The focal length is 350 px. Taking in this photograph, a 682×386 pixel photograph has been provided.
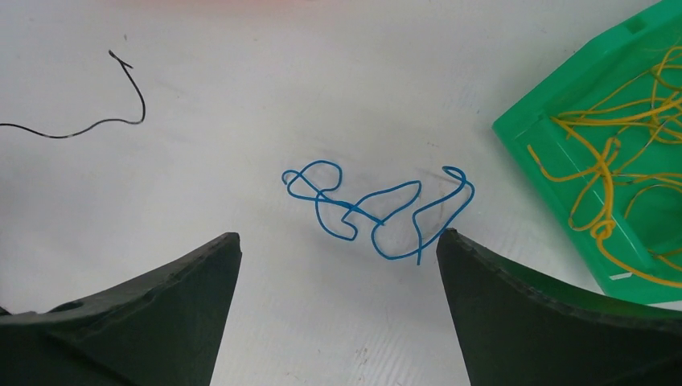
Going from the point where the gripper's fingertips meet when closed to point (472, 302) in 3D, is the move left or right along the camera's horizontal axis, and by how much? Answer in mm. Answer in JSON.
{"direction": "right", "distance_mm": 43}

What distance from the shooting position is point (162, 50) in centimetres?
30.8

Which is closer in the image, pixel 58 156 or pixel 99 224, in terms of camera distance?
pixel 99 224

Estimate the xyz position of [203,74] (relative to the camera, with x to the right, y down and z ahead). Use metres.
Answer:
(-0.118, -0.104, 0.295)

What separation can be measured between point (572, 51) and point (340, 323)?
0.241 meters

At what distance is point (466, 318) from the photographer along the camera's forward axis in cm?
11.7

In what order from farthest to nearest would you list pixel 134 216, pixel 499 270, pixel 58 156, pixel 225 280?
pixel 58 156, pixel 134 216, pixel 225 280, pixel 499 270

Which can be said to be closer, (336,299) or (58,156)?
(336,299)

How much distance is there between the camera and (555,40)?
0.233 m

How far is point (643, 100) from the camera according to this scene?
0.209 m

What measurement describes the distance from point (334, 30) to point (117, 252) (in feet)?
0.845

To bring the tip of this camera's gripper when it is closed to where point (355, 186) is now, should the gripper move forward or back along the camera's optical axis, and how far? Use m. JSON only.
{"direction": "forward", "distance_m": 0.102}

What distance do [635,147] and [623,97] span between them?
0.105ft

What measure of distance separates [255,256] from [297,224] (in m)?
0.040

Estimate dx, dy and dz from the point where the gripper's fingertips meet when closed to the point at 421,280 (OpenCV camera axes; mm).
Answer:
(55, 39, 83)

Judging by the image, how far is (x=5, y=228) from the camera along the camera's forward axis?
0.324 metres

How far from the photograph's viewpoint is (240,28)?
29.3 cm

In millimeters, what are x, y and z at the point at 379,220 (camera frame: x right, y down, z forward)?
(26, 17, 243)

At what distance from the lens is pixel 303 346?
24.5 cm

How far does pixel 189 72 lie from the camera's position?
0.298 m

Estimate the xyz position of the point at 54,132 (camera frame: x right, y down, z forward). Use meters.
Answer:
(-0.272, -0.060, 0.325)

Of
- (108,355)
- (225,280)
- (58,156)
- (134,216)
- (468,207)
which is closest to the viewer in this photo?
(108,355)

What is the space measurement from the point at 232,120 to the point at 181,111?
1.99 inches

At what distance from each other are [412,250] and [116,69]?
311 mm

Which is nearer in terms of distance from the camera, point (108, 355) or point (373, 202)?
point (108, 355)

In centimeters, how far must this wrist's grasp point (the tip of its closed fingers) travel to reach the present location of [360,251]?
9.8

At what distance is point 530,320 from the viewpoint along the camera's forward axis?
77 millimetres
